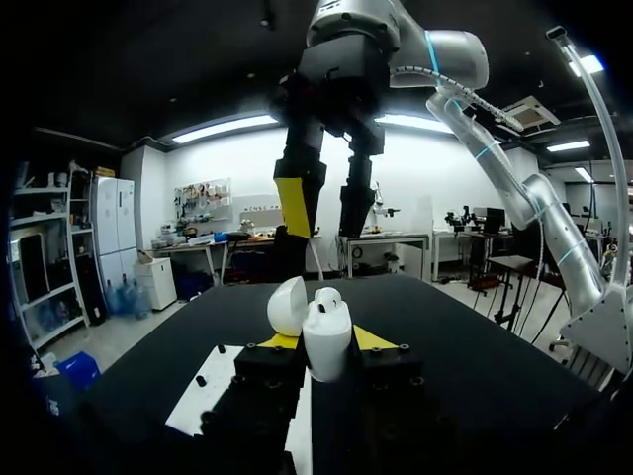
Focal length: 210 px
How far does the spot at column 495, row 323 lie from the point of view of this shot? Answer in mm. 296 mm
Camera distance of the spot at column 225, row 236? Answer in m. 2.511 m
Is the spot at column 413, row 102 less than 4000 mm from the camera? yes
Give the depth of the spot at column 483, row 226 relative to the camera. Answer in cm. 255.8 cm
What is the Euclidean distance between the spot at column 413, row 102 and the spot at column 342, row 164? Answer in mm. 1609 mm
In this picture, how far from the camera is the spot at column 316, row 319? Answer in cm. 11.9 cm
